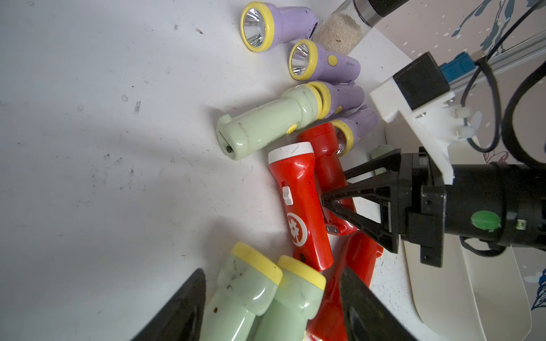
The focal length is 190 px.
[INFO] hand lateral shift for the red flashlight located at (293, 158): Right by 2 cm.
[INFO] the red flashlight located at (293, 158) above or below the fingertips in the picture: Above.
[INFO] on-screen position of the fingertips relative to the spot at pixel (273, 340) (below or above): Above.
